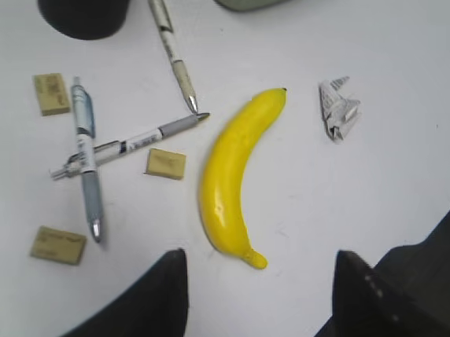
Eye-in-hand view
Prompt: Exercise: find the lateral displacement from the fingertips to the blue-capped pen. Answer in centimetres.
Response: Close to 14.6 centimeters to the left.

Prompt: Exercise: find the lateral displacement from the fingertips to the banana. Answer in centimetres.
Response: Close to 3.2 centimeters to the left.

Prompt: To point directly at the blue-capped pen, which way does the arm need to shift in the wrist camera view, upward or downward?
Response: Looks like up.

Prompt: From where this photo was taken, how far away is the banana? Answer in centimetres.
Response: Roughly 33.4 centimeters.

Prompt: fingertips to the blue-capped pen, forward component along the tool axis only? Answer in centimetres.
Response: 22.4 centimeters along the approach axis.

